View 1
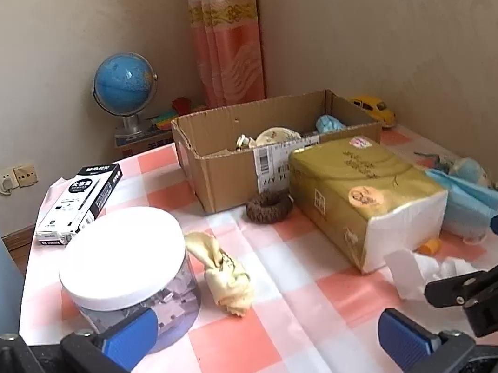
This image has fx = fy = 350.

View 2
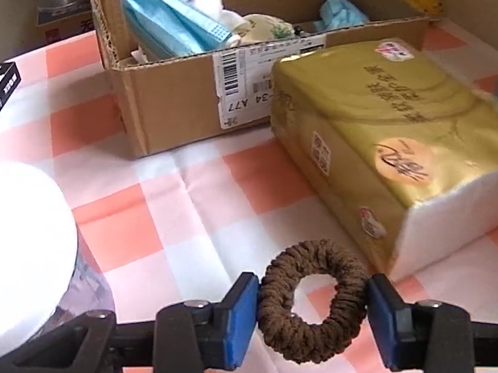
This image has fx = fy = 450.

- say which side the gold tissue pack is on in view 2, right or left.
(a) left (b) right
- (b)
